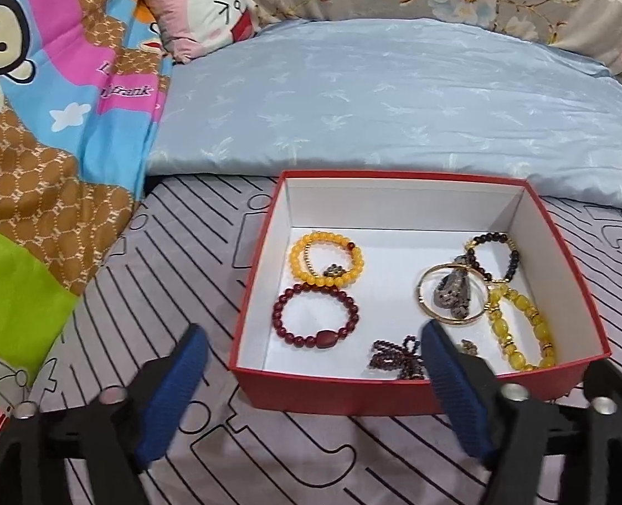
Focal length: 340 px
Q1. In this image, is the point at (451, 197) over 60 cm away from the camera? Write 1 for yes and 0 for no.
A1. 0

